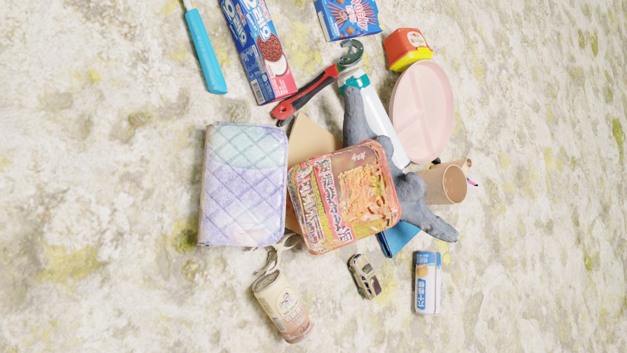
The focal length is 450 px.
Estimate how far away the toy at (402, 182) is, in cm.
86.2
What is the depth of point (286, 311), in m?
0.717
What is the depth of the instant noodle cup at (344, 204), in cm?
79.2
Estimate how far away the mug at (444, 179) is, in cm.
99.2
